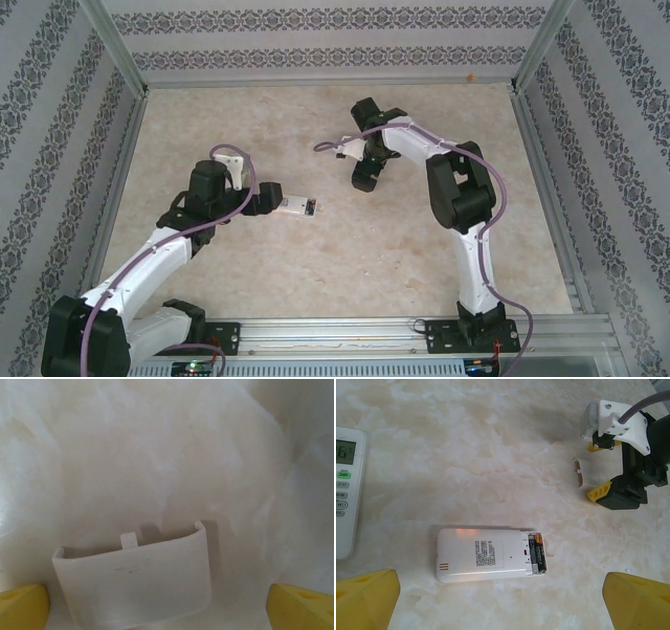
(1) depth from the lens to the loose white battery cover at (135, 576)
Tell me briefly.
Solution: I'd say 0.082 m.
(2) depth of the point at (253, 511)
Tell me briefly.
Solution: I'd say 0.095 m.
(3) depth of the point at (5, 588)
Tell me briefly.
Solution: I'd say 0.087 m.
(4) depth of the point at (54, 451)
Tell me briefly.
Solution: I'd say 0.076 m.
